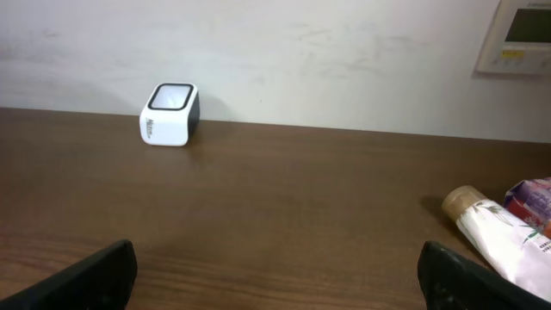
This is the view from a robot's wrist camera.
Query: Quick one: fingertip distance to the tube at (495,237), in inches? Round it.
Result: about 13 in
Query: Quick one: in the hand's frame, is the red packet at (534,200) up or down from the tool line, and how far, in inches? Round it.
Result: 5 in down
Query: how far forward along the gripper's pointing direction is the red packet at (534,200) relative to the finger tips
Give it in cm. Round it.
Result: about 22 cm
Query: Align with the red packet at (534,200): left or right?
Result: right
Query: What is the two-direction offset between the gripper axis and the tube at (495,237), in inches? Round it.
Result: 9 in right, then 5 in down
